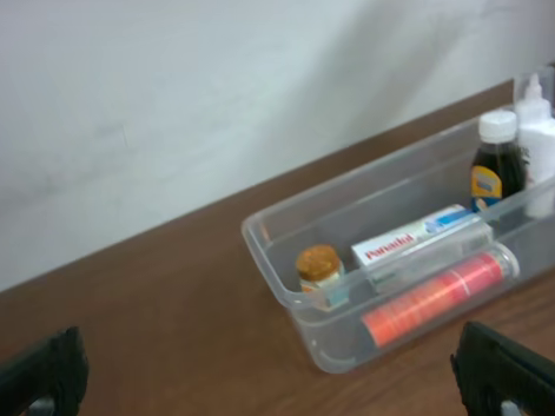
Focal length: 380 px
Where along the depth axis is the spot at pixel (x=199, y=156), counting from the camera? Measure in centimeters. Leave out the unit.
60.7

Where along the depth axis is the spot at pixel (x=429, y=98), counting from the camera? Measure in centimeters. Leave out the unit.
68.8

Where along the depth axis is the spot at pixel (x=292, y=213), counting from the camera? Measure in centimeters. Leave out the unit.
36.9

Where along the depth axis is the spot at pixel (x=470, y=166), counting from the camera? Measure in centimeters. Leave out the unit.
41.1

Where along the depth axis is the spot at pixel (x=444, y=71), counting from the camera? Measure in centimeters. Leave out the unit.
67.5

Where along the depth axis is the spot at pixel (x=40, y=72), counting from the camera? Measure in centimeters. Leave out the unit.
49.8

